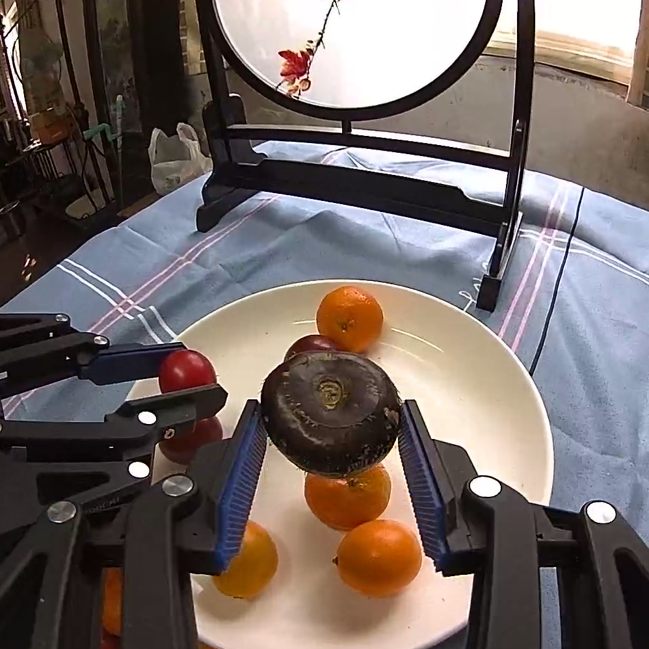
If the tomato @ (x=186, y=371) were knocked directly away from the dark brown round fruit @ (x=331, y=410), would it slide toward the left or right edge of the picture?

left

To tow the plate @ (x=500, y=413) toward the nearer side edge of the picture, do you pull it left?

no

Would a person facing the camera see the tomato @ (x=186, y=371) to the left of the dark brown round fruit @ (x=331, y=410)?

no

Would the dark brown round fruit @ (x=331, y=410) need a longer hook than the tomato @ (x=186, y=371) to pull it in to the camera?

no

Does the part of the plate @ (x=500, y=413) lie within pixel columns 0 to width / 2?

no

